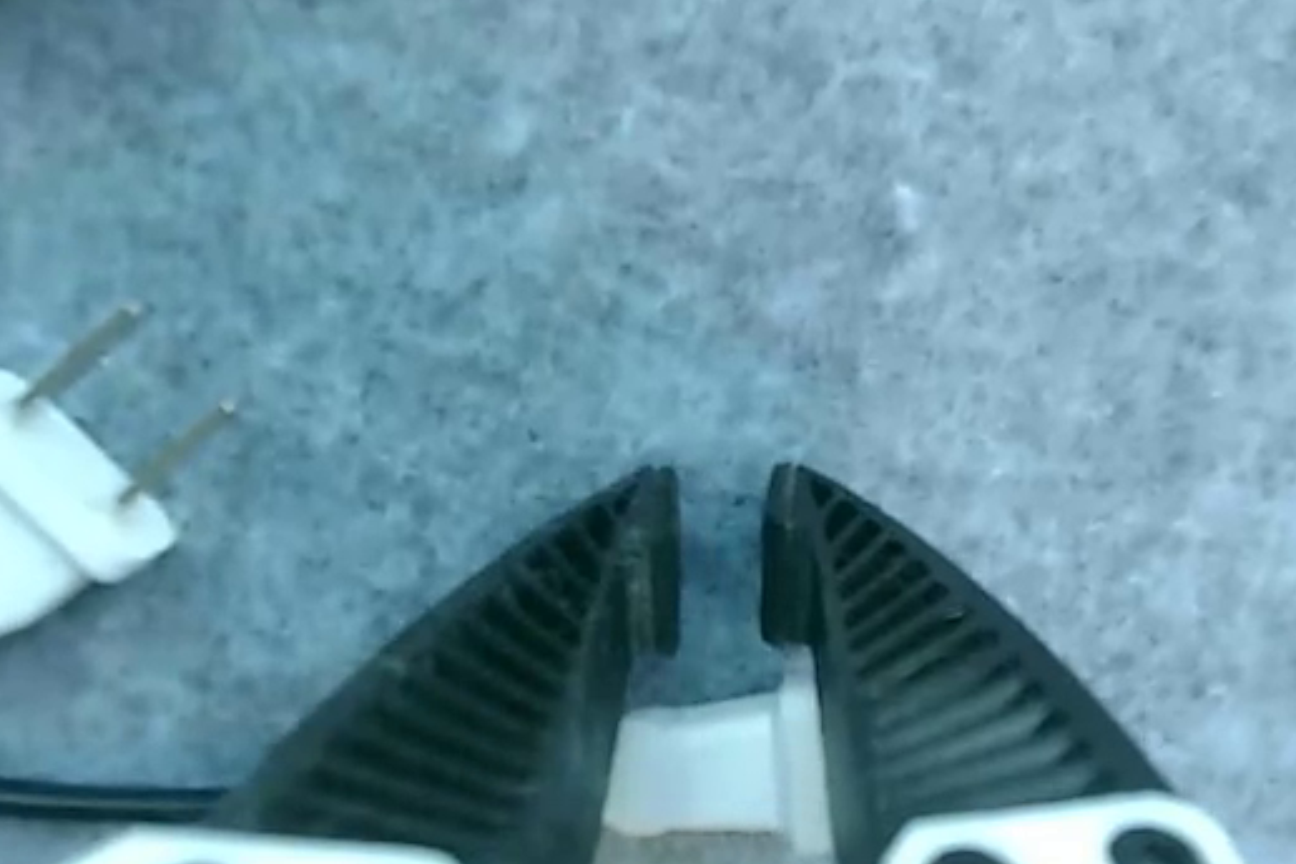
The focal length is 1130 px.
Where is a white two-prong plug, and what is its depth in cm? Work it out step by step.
Position in the image: (46, 518)
Edge pixels: (25, 379), (106, 584)
Apparent size = √((106 − 25)² + (584 − 379)²) = 220 px
Actual size ≈ 2.5 cm
Depth = focal length × actual size ÷ apparent size = 1130 × 2.5 ÷ 220 = 12.8 cm
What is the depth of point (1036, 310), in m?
0.147
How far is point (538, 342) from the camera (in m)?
0.141
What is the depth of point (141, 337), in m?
0.136
